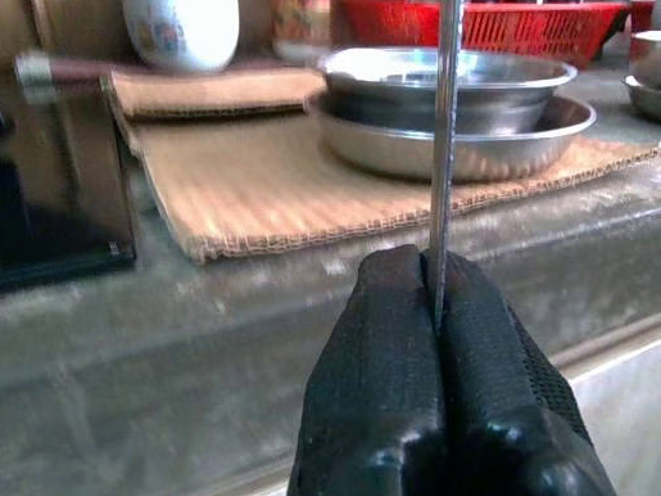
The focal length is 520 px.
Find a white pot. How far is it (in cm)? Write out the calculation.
Position in the image: (181, 19)
Edge pixels: (125, 14), (238, 14)
Span in pixels = 238 − 125 = 113 px
Real span ≈ 11.5 cm
Depth = focal length × real span ÷ span in pixels = 520 × 11.5 ÷ 113 = 52.9 cm
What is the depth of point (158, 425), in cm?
17.8
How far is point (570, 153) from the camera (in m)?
0.316
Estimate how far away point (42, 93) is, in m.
0.465
